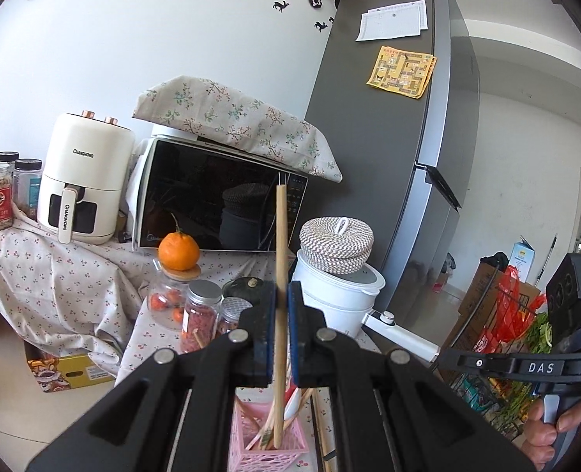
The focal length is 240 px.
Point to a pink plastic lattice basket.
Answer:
(270,449)

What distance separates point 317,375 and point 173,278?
0.415 meters

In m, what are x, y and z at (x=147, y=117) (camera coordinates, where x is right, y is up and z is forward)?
(-0.248, 0.205, 0.327)

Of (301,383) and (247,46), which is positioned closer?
(301,383)

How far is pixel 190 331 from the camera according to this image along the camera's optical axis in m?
0.359

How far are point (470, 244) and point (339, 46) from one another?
98.04 inches

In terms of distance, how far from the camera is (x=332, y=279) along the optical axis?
0.489 metres

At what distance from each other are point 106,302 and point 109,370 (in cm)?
20.6

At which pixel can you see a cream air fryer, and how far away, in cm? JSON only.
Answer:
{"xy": [83, 177], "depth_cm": 35.8}

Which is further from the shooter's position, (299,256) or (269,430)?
(299,256)

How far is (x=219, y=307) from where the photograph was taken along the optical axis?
0.378 m

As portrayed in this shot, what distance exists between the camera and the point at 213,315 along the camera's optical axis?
368 mm

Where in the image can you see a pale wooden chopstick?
(280, 256)

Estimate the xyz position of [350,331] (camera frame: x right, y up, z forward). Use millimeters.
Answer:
(146, -233, 538)

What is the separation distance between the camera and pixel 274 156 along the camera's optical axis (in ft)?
1.892

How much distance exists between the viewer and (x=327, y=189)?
870 millimetres

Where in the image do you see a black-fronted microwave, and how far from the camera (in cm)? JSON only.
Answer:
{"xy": [217, 198], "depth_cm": 54.7}

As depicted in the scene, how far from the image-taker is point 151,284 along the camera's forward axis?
0.438 metres

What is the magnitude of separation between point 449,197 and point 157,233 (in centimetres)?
103.6

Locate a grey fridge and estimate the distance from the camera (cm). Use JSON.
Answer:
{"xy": [389, 158], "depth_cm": 68.7}

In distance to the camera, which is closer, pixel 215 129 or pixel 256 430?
pixel 256 430

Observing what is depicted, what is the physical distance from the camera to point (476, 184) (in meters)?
2.131
